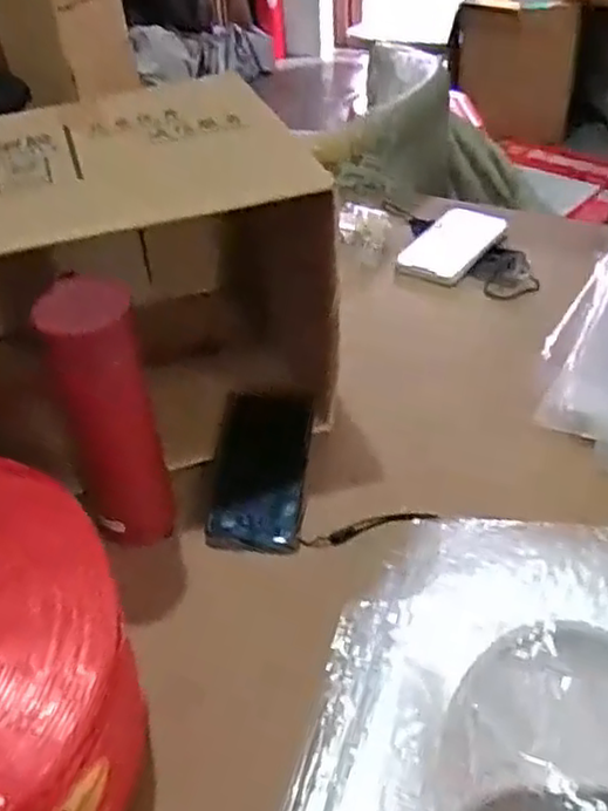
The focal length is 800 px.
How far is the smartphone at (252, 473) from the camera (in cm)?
69.1
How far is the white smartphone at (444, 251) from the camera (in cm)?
98.3
